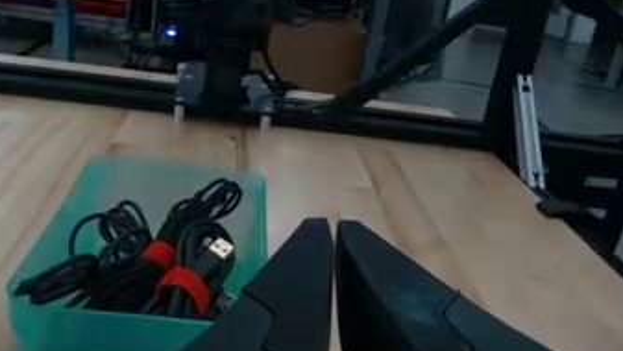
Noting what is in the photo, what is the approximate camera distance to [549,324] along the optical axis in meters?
0.451

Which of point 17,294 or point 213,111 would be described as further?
point 213,111

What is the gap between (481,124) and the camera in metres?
0.824

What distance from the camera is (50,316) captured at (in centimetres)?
27.4

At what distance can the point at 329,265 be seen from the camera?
87 millimetres

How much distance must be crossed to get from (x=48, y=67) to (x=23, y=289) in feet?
1.875

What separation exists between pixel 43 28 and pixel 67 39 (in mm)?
1499

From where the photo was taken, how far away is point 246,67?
29.27 inches

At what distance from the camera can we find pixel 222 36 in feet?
2.328

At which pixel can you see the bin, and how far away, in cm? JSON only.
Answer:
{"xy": [82, 326], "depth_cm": 27.5}

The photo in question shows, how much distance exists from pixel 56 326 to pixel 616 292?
44.3 cm

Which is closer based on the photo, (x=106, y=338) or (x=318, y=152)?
(x=106, y=338)

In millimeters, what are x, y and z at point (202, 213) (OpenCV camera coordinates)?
(-73, 25, 400)

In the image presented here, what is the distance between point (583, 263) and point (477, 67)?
3263 millimetres

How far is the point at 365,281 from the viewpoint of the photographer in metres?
0.084

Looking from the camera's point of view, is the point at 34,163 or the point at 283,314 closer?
the point at 283,314

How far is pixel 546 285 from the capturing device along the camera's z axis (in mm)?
506

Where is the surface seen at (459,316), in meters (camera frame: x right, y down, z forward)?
(0.017, 0.016, 0.071)

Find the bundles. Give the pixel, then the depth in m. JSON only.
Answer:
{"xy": [150, 261], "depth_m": 0.347}
